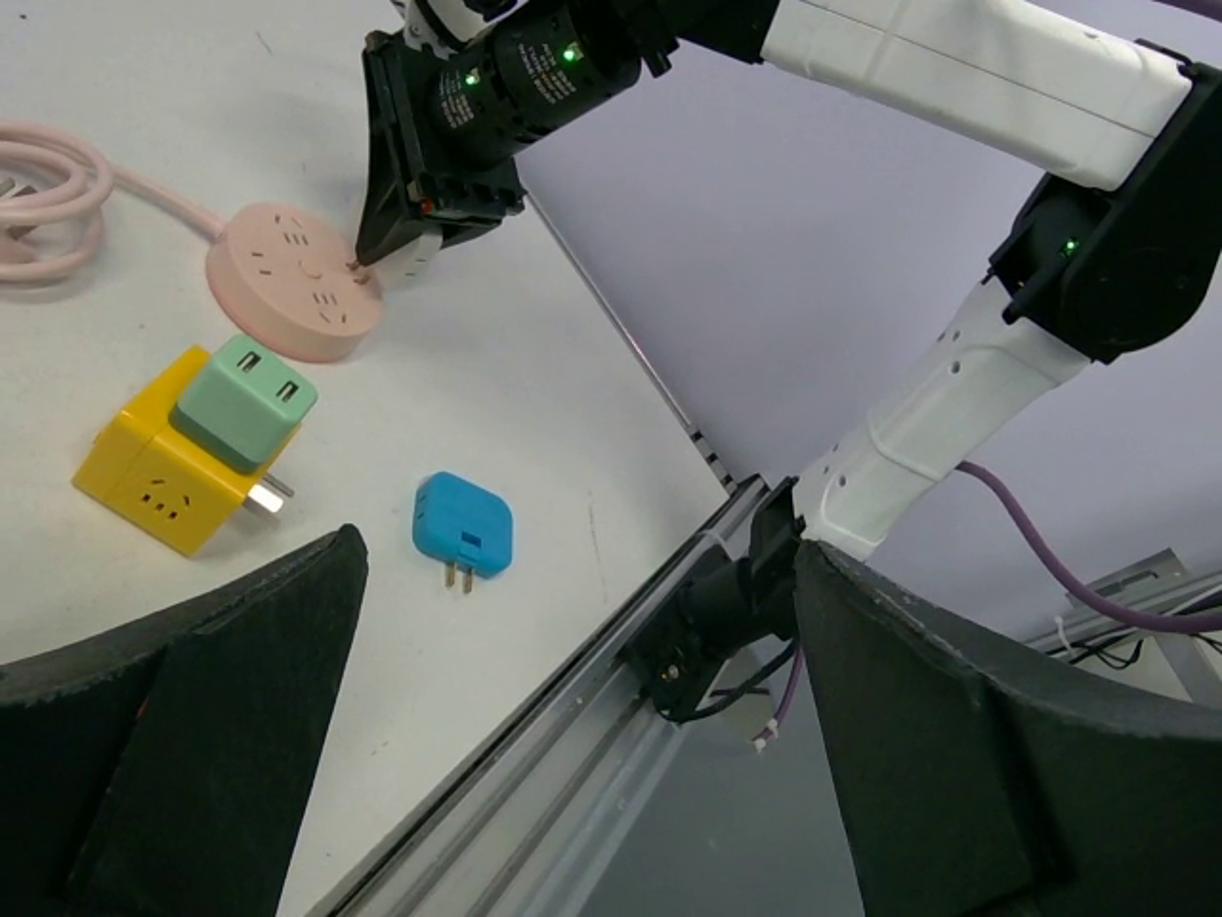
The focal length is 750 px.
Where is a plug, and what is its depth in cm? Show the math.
Location: (461, 520)
Edge pixels: (426, 480), (498, 572)
Apparent span = √((498 − 426)² + (572 − 480)²) = 117 px
Physical span ≈ 7.2 cm
Depth = focal length × physical span / apparent span = 750 × 7.2 / 117 = 46.2 cm
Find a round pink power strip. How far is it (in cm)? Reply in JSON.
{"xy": [281, 277], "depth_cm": 43.4}
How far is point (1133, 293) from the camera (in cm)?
35.3
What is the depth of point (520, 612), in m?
0.481
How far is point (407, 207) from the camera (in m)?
0.411
